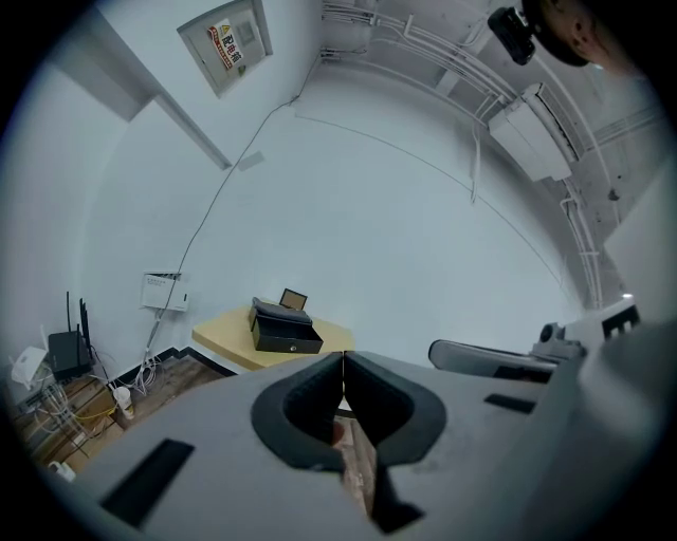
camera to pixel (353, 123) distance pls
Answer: 39.6 inches.
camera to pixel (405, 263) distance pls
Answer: 40.6 inches.
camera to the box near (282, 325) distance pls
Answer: 23.2 inches.
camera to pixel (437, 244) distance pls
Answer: 41.6 inches.
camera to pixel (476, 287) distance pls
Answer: 43.0 inches.
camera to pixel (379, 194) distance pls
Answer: 40.1 inches.
